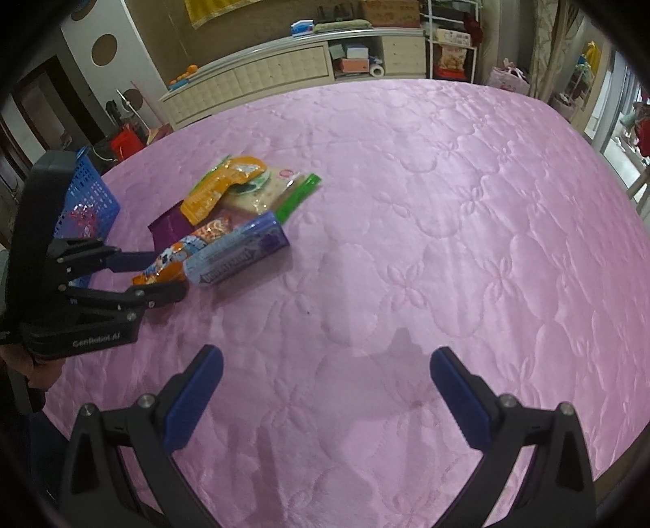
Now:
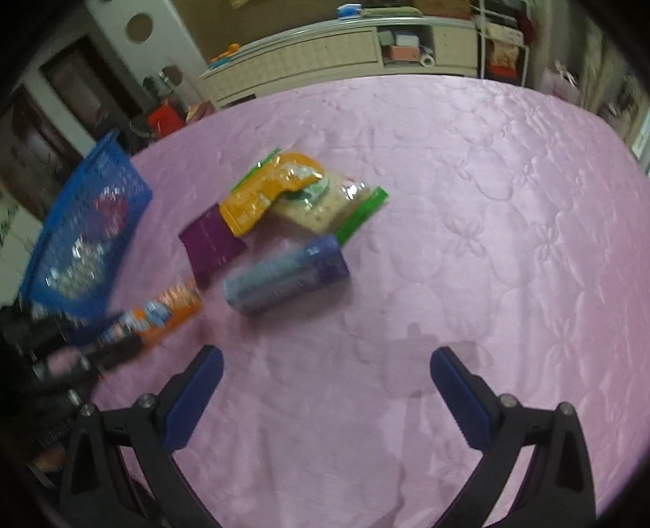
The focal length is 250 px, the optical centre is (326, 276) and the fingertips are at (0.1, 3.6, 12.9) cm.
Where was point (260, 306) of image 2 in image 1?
[214, 277]
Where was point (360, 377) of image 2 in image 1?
[305, 328]
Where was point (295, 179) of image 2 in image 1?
[242, 175]
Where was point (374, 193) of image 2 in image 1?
[308, 179]
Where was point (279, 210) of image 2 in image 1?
[229, 202]
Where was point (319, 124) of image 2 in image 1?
[266, 132]
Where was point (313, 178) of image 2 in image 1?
[257, 172]
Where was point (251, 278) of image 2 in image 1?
[206, 253]
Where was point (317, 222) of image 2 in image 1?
[260, 206]
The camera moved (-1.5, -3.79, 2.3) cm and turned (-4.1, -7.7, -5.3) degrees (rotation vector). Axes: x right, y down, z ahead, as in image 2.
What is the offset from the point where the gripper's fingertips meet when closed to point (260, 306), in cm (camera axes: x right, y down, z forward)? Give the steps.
In image 1: (214, 277)
Lens distortion: small
Corrected for the turn = (214, 277) rotated by (4.1, 7.7, 5.3) degrees = (253, 251)
Parallax in y = 251 − 306 = -55 px
Pixels from centre = 251 − 276 = -25 px
Depth = (focal length × move down − pixels from centre × move ahead) ÷ parallax = (250 × (-3.79) − (-25) × 2.3) ÷ (-55) = (-947.5 − (-57.5)) ÷ (-55) = -890 ÷ (-55) = 16.2 cm
Right of the camera = (x − centre x) × depth ÷ focal length = (260 − 326) × 16.2 ÷ 250 = -4.3 cm
Down from the camera = (y − centre y) × depth ÷ focal length = (306 − 276) × 16.2 ÷ 250 = 1.9 cm
From the fingertips = (right, down, depth) − fingertips = (-4.3, 1.9, 16.2) − (0.1, 3.6, 12.9) = (-4.4, -1.7, 3.3) cm
Between the fingers? no
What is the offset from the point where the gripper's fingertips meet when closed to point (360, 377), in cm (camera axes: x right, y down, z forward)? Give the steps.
In image 1: (305, 328)
Lens distortion: too large to triangulate
Estimated depth ≈ 13.5 cm
Right of the camera ≈ 2.0 cm
Down from the camera ≈ 5.8 cm
From the fingertips = (right, down, depth) − fingertips = (2.0, 5.8, 13.5) − (0.1, 3.6, 12.9) = (1.9, 2.2, 0.6) cm
Between the fingers? no
